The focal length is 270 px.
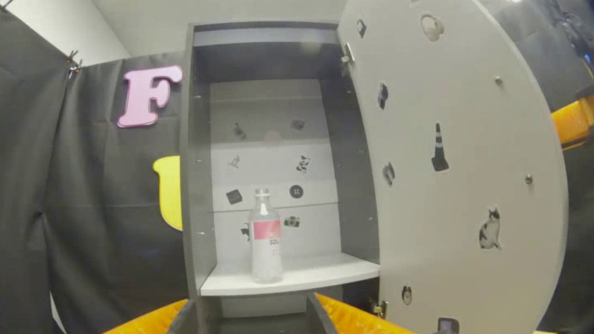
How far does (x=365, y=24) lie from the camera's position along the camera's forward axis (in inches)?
18.03

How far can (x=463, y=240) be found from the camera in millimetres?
263

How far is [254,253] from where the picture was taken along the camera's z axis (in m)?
0.496

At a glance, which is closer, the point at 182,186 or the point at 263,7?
the point at 182,186

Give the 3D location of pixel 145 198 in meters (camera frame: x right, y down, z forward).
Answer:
(-0.599, 0.144, 0.908)

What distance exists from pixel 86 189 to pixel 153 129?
43.7cm

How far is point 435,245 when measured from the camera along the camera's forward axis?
0.322 m

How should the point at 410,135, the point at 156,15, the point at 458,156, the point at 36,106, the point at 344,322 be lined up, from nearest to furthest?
1. the point at 344,322
2. the point at 458,156
3. the point at 410,135
4. the point at 36,106
5. the point at 156,15

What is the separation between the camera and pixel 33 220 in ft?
2.073

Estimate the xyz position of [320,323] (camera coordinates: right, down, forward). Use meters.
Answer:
(0.016, 0.092, 0.113)

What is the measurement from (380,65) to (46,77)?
4.808ft

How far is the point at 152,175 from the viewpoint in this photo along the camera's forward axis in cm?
94.4

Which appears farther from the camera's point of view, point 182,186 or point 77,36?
point 77,36

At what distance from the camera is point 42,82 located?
75.0 centimetres

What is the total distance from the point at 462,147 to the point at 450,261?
0.537 ft

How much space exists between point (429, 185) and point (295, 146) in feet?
1.828

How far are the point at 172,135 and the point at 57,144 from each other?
60.9 centimetres

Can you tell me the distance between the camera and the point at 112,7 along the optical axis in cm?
170.4

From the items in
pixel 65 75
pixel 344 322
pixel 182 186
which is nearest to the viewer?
pixel 344 322

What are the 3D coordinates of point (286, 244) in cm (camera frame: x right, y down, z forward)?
(-2.5, 27.0, 76.8)

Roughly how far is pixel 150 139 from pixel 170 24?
2185mm

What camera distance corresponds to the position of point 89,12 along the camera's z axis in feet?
4.881

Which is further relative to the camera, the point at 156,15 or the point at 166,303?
the point at 156,15
